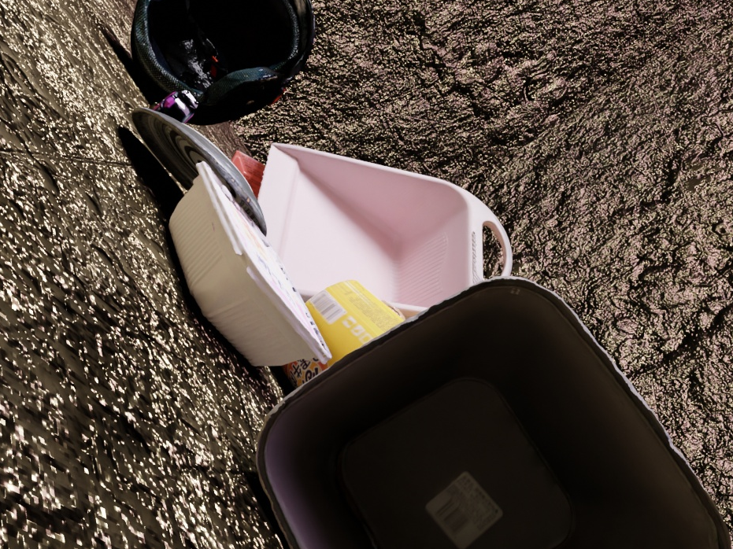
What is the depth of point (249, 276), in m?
0.56
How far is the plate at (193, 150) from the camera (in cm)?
71.1
